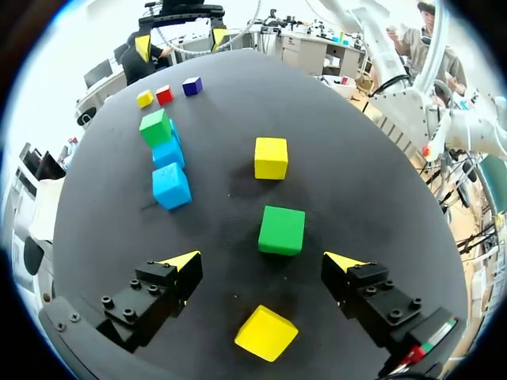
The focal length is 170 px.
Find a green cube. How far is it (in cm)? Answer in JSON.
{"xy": [282, 229], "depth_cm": 11.5}
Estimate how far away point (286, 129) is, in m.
0.216
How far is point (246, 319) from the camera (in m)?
0.105
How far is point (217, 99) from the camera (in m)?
0.265
